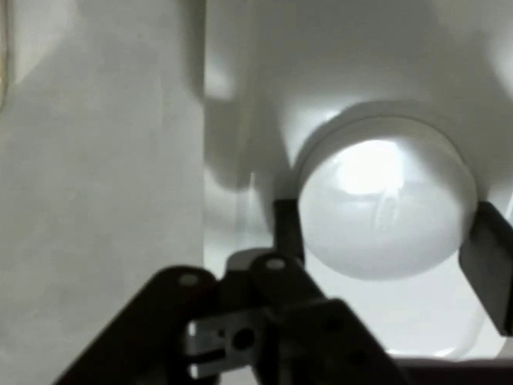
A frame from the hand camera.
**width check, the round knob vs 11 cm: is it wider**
No

